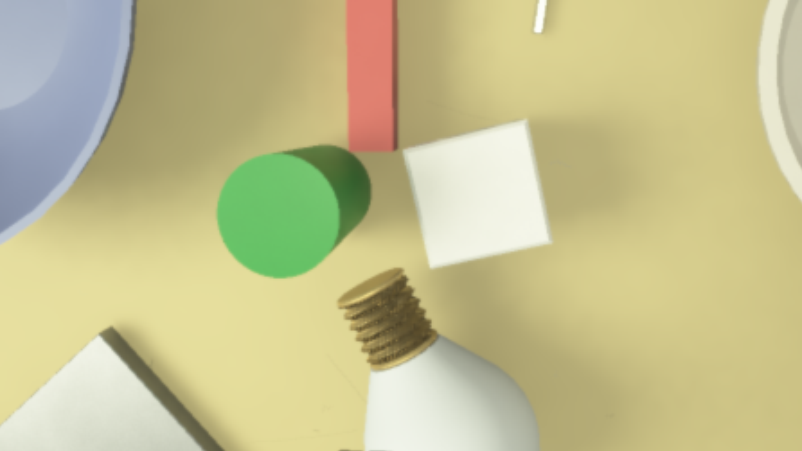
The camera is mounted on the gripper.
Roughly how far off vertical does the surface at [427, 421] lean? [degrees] 57°
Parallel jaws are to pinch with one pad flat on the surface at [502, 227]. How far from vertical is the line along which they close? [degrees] 0°
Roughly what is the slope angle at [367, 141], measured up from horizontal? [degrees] 0°
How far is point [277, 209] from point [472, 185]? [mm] 62 millimeters
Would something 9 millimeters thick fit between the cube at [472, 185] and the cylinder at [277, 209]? yes
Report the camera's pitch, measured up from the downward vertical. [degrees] 10°
